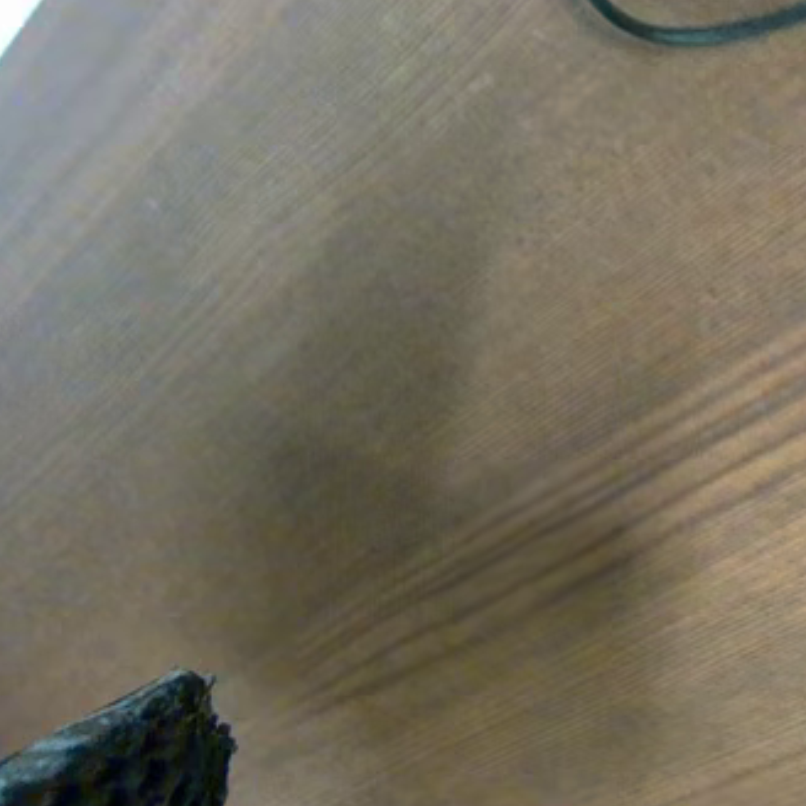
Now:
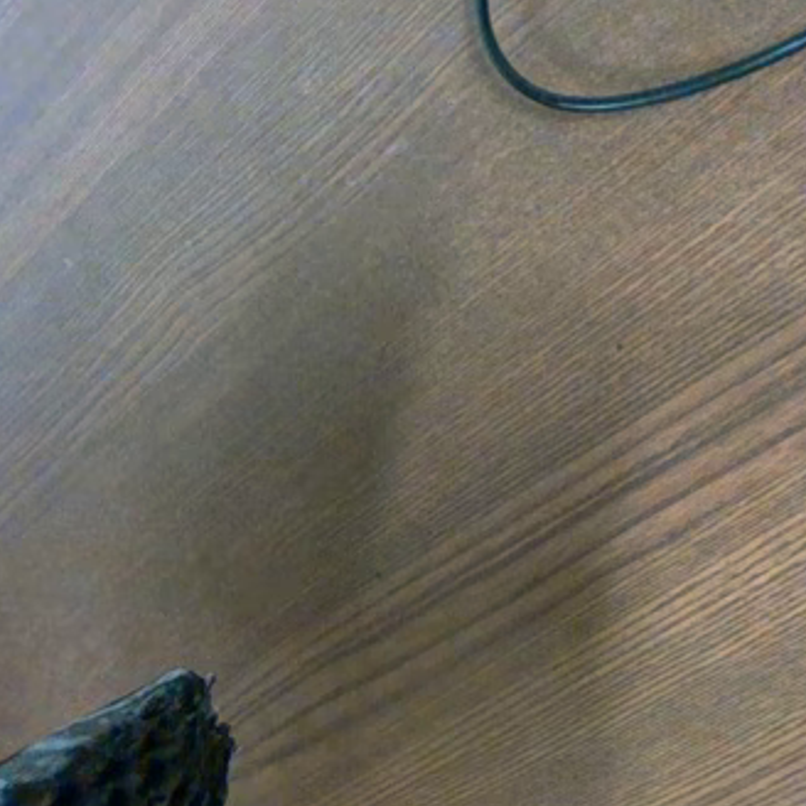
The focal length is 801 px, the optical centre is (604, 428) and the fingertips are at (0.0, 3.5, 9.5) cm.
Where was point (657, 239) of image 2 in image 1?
[752, 177]
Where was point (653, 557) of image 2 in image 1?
[736, 509]
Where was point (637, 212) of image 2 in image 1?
[732, 149]
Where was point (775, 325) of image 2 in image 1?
out of view
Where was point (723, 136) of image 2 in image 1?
out of view
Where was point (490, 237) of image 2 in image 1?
[575, 175]
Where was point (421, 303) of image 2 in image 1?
[504, 244]
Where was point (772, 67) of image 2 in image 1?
out of view
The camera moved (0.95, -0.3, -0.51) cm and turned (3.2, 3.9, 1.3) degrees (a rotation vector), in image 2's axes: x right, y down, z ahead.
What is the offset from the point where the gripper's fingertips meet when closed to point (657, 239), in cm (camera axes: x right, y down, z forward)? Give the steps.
In image 1: (752, 177)
Lens distortion: small
Corrected for the turn = (752, 177) rotated by (-3.2, -3.9, -1.3) degrees = (689, 225)
Parallax in x = 689 − 657 = 32 px
Pixels from centre = 689 − 604 = 85 px
Depth = (focal length × move right − pixels from centre × move ahead) / parallax = (801 × 0.95 − 85 × (-0.51)) / 32 = (760.95 − (-43.35)) / 32 = 804.3 / 32 = 25.1 cm
Right of the camera = (x − centre x) × depth / focal length = (657 − 604) × 25.1 / 801 = 1.7 cm
Down from the camera = (y − centre y) × depth / focal length = (239 − 428) × 25.1 / 801 = -5.9 cm
Offset = (right, down, depth) − fingertips = (1.7, -5.9, 25.1) − (0.0, 3.5, 9.5) = (1.7, -9.4, 15.6) cm
Between the fingers? no
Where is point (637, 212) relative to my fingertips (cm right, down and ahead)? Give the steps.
In image 1: (732, 149)
Lens distortion: small
Corrected for the turn = (732, 149) rotated by (-3.2, -3.9, -1.3) degrees = (669, 198)
Parallax in x = 669 − 637 = 32 px
Pixels from centre = 669 − 604 = 65 px
Depth = (focal length × move right − pixels from centre × move ahead) / parallax = (801 × 0.95 − 65 × (-0.51)) / 32 = (760.95 − (-33.15)) / 32 = 794.1 / 32 = 24.8 cm
Right of the camera = (x − centre x) × depth / focal length = (637 − 604) × 24.8 / 801 = 1.0 cm
Down from the camera = (y − centre y) × depth / focal length = (212 − 428) × 24.8 / 801 = -6.7 cm
Offset = (right, down, depth) − fingertips = (1.0, -6.7, 24.8) − (0.0, 3.5, 9.5) = (1.0, -10.2, 15.3) cm
Between the fingers? no
